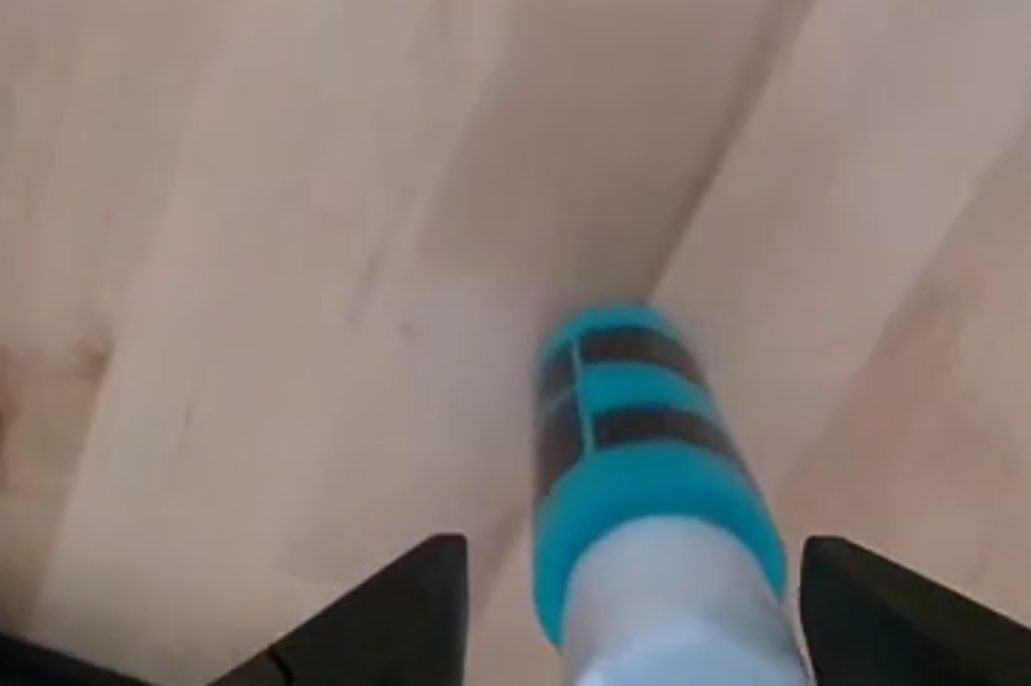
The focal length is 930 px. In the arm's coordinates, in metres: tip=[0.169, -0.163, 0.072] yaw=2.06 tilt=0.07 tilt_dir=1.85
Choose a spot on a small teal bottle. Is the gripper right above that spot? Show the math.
Small teal bottle: pixel (633, 459)
Spot straight below the gripper: (642, 584)
Gap right in the picture ≈ 0.002 m
Gap up in the picture ≈ 0.006 m
Picture right, in the arm's axes = (cos(yaw), sin(yaw)) = (cos(2.06), sin(2.06)) = (-0.470, 0.883)
Picture up, in the arm's axes = (-sin(yaw), cos(yaw)) = (-0.883, -0.470)
Move = gap right × picture right + gap up × picture up = 0.002 × (-0.470, 0.883) + 0.006 × (-0.883, -0.470) = (-0.006, -0.001) m
Target = tip + move = (0.169, -0.163) + (-0.006, -0.001) = (0.163, -0.164) m
Length of the move = √((-0.006)² + (-0.001)²) = 0.006 m
Lined up (within 0.02 m)? 0.006 < 0.02, so yes
